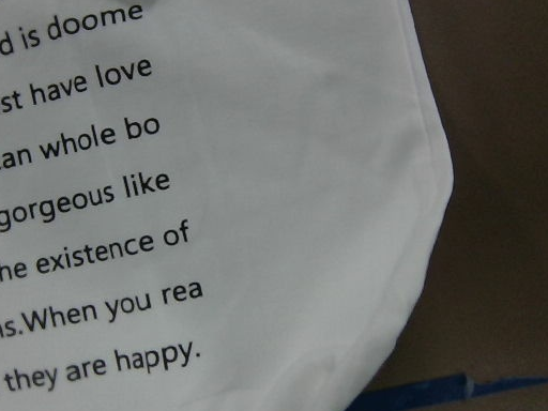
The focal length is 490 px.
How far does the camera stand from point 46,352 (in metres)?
0.197

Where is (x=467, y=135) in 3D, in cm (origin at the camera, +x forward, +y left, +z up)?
(18.7, -7.3, 2.6)

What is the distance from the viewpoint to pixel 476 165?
0.187m

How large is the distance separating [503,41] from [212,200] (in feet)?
0.409

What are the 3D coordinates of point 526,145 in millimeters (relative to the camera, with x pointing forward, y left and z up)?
(186, -94, 23)

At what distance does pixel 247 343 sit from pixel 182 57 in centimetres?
11.3

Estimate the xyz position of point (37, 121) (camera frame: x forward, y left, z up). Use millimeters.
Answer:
(193, 94, 33)

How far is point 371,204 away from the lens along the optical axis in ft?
0.615

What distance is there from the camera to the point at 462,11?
18.4 cm

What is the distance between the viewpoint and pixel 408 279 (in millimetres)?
176

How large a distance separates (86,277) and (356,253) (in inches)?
4.17

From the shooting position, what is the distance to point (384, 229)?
0.186 meters

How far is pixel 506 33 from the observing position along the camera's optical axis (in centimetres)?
18.4

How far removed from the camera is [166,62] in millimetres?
189

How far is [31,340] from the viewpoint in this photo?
198 millimetres

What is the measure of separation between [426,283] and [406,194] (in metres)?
0.035

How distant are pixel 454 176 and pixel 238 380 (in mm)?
113

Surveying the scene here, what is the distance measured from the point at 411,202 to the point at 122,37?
12.7cm
